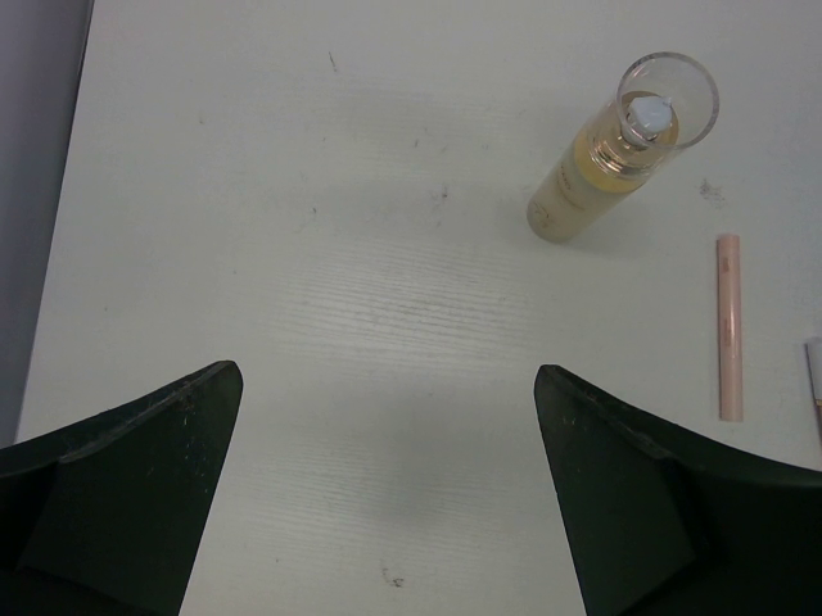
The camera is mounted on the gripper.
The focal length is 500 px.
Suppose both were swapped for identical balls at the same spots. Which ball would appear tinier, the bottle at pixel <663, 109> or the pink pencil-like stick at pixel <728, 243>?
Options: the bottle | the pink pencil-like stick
the pink pencil-like stick
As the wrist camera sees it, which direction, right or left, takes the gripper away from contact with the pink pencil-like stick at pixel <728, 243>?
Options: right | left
left
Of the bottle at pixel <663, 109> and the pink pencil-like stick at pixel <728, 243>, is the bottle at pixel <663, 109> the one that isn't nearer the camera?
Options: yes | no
no
